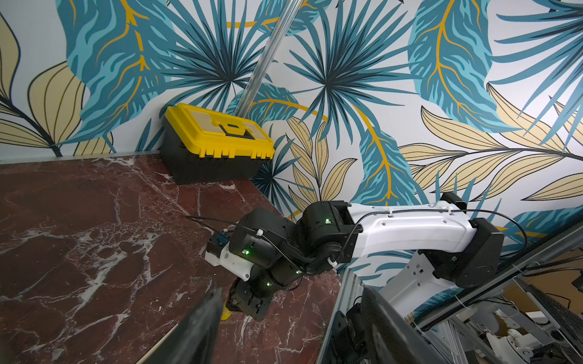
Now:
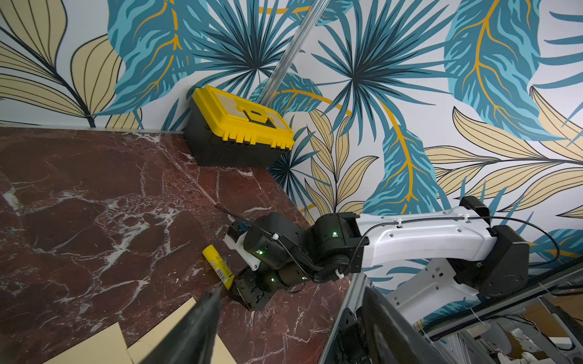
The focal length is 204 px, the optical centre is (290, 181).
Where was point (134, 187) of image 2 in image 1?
[109, 216]
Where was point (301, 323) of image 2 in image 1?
[293, 334]
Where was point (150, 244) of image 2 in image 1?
[129, 274]
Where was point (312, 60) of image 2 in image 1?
[285, 69]
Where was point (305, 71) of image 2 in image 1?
[279, 80]
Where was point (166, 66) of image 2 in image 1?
[134, 88]
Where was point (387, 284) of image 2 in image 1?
[376, 281]
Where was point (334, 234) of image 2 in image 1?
moved
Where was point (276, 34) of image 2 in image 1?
[247, 46]
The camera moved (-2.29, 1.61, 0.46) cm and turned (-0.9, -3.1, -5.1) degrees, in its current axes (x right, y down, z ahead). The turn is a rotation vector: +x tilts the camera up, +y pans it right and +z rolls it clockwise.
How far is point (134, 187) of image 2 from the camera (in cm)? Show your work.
Same point in image 1: (109, 216)
Lens distortion: small
With the camera's turn undone = (109, 216) rotated by (0.9, 3.1, 5.1) degrees = (126, 196)
Disparity in y = 196 − 187 = 9 px, too small to triangulate
Depth by eye ≈ 45.7 cm
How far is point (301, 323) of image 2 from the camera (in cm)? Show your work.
Same point in image 1: (293, 334)
Lens distortion: small, but non-square pixels can throw off triangulation
Depth by eye ≈ 49.6 cm
